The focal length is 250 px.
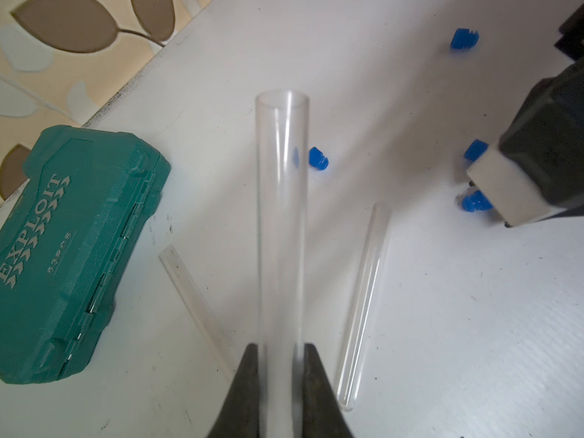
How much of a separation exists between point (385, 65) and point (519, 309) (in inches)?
9.57

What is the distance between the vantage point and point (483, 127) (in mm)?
225

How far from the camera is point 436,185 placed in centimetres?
21.8

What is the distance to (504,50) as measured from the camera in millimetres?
244

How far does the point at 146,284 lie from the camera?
0.842ft

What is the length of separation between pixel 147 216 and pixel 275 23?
0.298 m

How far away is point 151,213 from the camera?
0.908ft

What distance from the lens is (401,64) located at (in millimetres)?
267

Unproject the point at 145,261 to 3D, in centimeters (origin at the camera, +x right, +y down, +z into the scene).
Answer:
(-16.5, 4.4, 26.6)

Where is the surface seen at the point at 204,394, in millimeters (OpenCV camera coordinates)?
(-76, 143, 210)

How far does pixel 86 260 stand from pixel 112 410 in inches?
5.33

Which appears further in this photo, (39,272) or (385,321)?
(39,272)

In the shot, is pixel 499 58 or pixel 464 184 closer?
pixel 464 184

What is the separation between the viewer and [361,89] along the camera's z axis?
0.883 feet

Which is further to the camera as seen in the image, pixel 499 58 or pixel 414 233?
pixel 499 58

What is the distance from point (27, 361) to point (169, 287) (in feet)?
0.396

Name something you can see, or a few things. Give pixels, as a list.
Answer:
- clear test tube (282, 212)

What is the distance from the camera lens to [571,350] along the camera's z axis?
0.545ft
